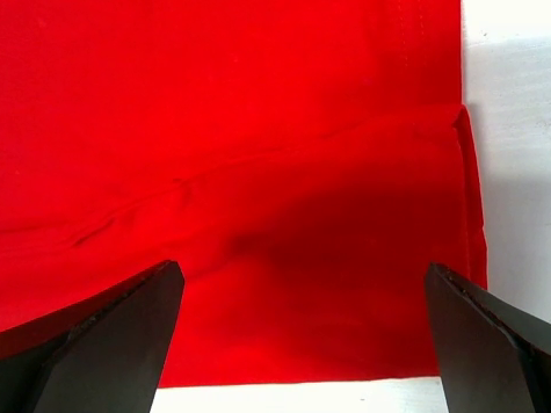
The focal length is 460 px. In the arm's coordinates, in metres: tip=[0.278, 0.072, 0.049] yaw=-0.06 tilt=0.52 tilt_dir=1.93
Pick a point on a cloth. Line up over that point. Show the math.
Cloth: at (234, 108)
Spot straight below the gripper: (328, 225)
Error right in the picture ≈ -0.036 m
Error up in the picture ≈ 0.046 m
Picture right, in the arm's axes = (cos(yaw), sin(yaw)) = (cos(-0.06), sin(-0.06)) = (0.998, -0.060)
Picture up, in the arm's axes = (-sin(yaw), cos(yaw)) = (0.060, 0.998)
Move = error right · picture right + error up · picture up = -0.036 · (0.998, -0.060) + 0.046 · (0.060, 0.998) = (-0.033, 0.048) m
Goal = tip + move = (0.278, 0.072) + (-0.033, 0.048) = (0.245, 0.120) m
Length of the move = √((-0.033)² + 0.048²) = 0.058 m
Lined up already (within 0.02 m)? 0.058 ≥ 0.02, so no
